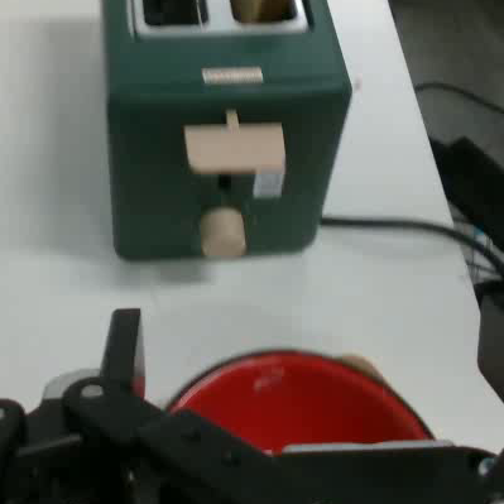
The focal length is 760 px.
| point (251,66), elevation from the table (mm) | 161 |
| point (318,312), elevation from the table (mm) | 0 |
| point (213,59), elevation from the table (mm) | 162 |
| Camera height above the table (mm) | 439 |
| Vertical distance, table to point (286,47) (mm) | 162 |
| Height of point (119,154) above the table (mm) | 119 |
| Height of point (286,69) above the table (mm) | 161 |
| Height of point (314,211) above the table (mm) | 54 |
